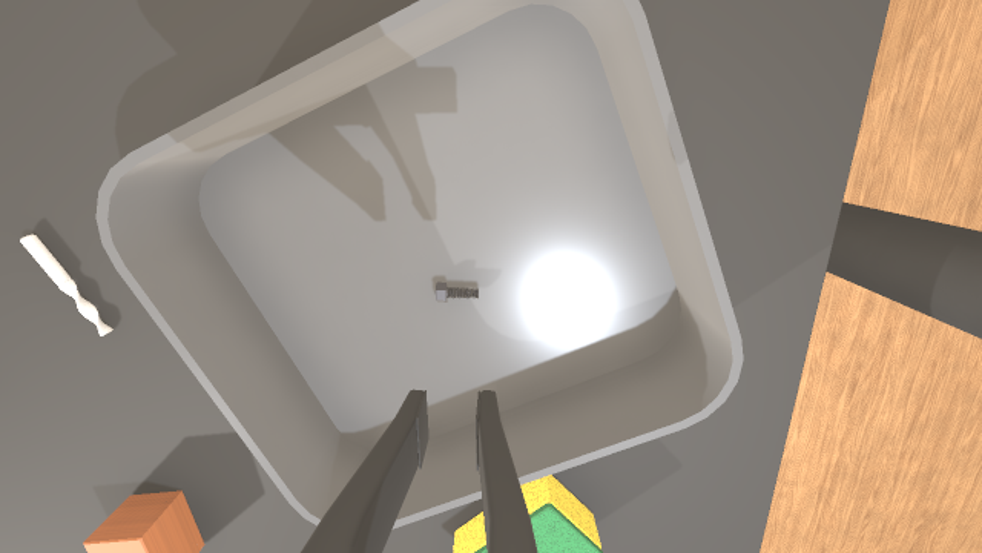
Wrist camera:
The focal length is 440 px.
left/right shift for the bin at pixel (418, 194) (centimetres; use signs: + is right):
-3.6
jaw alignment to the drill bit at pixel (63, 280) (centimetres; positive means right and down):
[-28.2, -1.3]
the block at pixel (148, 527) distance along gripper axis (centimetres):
10.0
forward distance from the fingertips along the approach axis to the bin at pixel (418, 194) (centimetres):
13.5
